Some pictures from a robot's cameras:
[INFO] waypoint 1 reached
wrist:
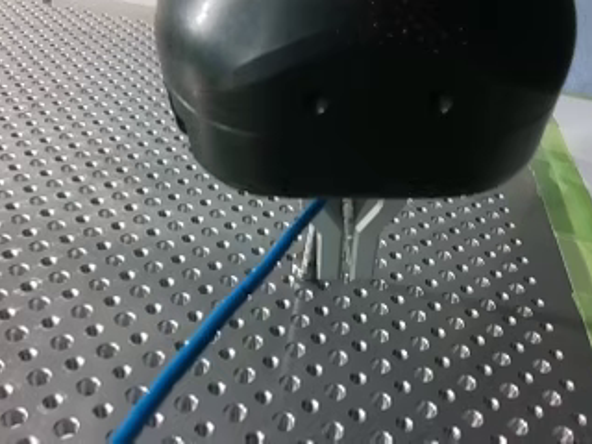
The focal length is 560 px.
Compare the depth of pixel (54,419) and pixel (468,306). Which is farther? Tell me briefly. Pixel (468,306) is more distant.
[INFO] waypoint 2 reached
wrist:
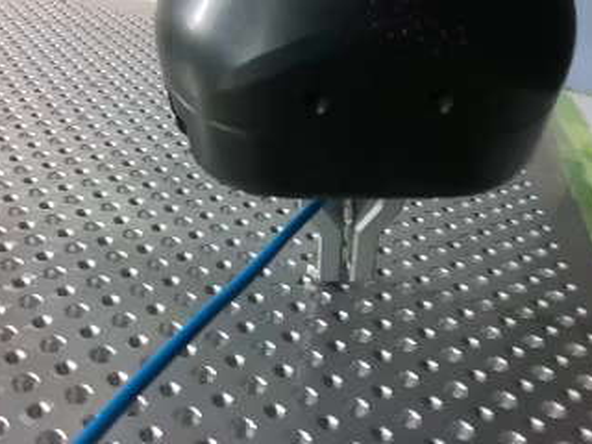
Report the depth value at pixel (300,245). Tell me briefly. Around 30.1 cm.
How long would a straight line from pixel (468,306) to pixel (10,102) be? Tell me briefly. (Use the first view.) My estimate is 36.2 cm.
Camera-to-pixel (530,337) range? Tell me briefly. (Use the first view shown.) Depth: 29.1 cm.
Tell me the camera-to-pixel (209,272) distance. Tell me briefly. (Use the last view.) 27.0 cm or so.
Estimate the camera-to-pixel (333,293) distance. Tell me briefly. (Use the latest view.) Looks like 27.0 cm.
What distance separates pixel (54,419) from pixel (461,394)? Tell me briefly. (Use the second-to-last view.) Roughly 16.9 cm in a straight line.
